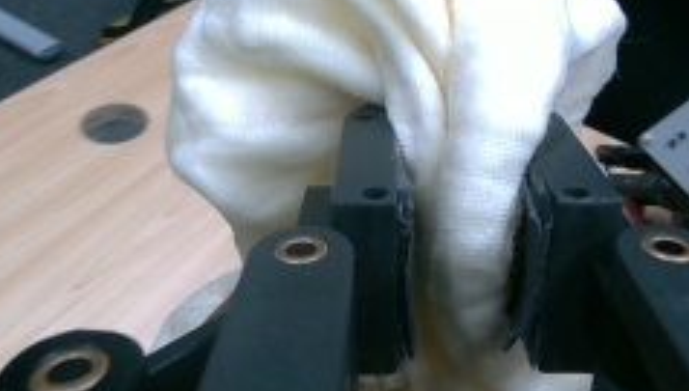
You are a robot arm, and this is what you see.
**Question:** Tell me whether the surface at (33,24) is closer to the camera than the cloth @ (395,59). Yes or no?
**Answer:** No.

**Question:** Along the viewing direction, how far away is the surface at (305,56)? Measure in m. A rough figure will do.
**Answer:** 0.10 meters.

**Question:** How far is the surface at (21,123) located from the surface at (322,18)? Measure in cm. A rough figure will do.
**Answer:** 47 centimeters.

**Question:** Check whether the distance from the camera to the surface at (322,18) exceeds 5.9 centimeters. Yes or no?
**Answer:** Yes.

